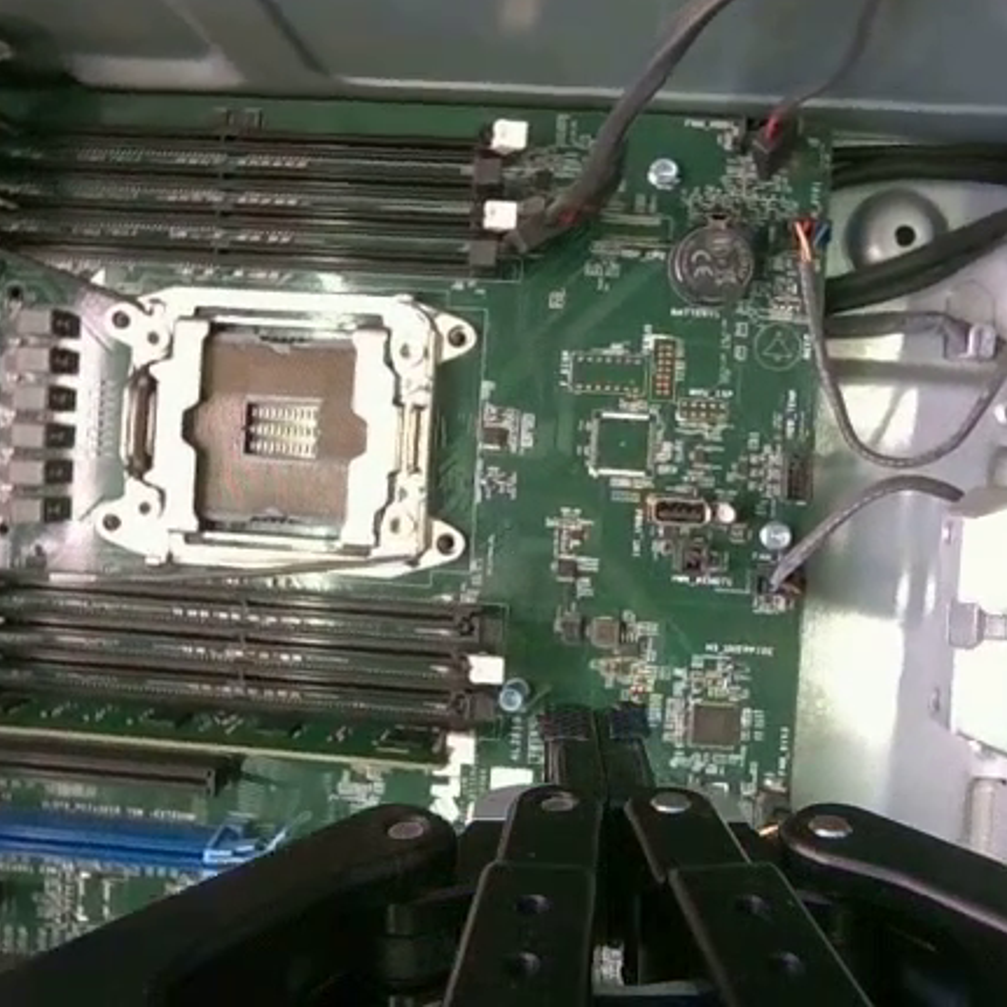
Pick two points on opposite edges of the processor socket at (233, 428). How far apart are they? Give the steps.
Real size ≈ 8.4 cm
Edges: (125, 422), (431, 439)
Apparent size = sqrt((431 - 125)^2 + (439 - 422)^2) = 306 px
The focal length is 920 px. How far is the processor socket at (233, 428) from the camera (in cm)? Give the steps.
Depth = focal length * real size / apparent size = 920 * 8.4 / 306 = 25.3 cm
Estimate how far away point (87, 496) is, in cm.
25.6
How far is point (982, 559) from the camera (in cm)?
16.6
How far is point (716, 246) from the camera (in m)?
0.242
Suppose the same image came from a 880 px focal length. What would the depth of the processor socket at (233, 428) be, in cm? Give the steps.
Depth = focal length * real size / apparent size = 880 * 8.4 / 306 = 24.2 cm
